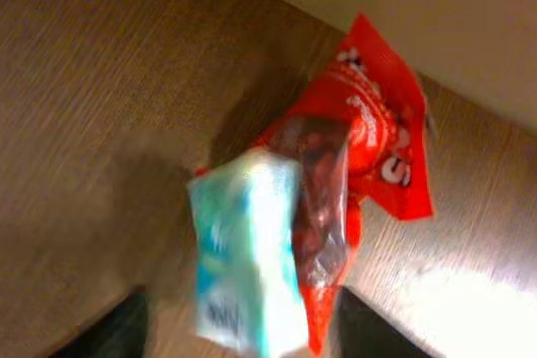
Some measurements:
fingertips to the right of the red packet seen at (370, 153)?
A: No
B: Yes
A
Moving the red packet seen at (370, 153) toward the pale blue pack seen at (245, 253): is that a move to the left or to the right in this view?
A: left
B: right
A
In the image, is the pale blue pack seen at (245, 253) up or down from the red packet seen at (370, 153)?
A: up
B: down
B
